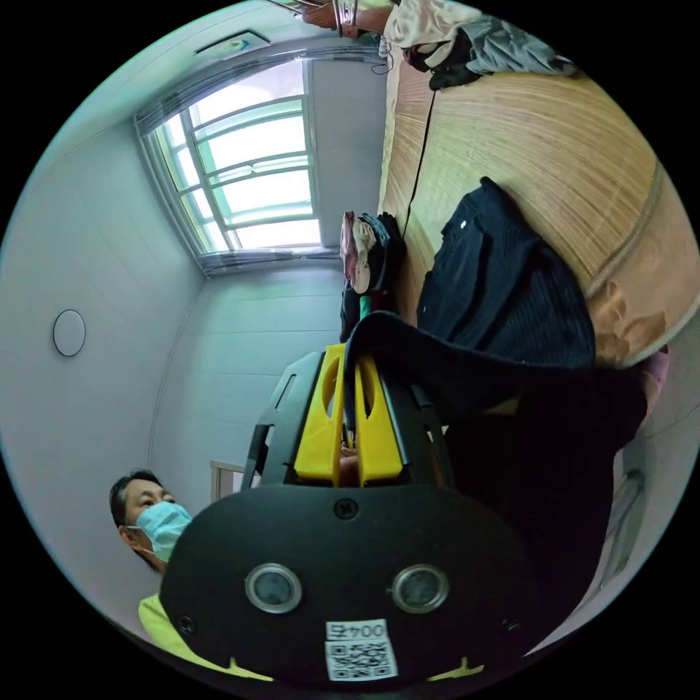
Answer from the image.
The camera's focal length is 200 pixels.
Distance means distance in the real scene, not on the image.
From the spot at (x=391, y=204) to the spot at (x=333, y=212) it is 1290 millimetres.
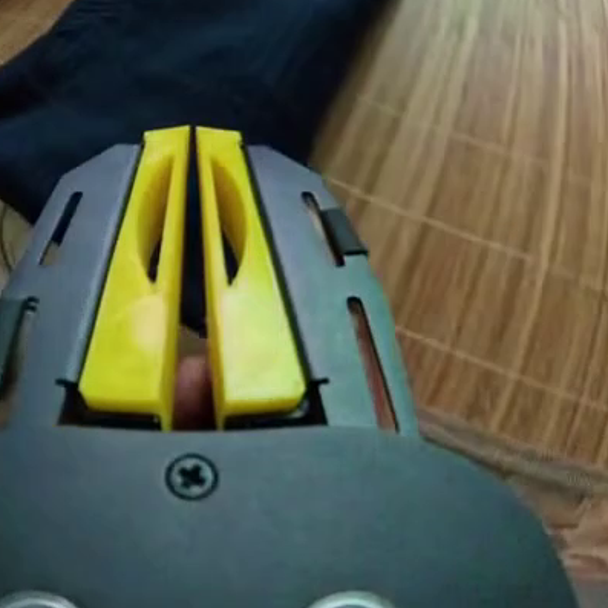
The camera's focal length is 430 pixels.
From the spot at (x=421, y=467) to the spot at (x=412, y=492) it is 4 millimetres.
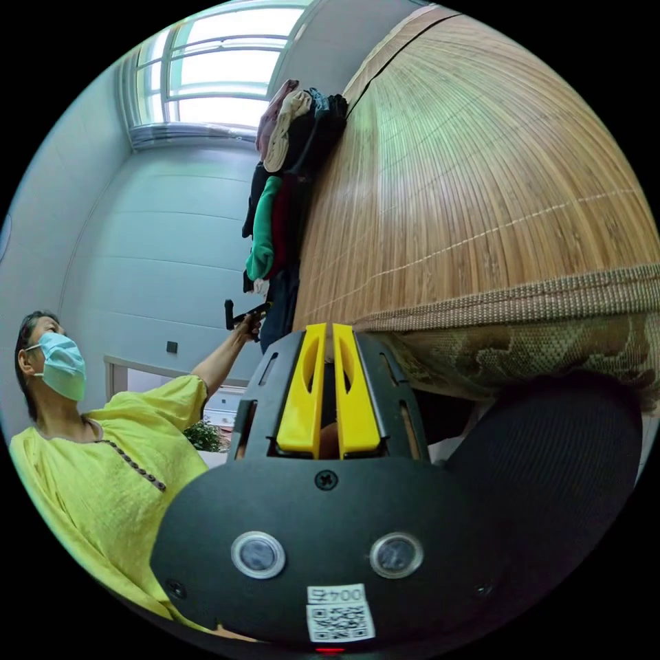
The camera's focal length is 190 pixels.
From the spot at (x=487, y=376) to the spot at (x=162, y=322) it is 1884 millimetres.
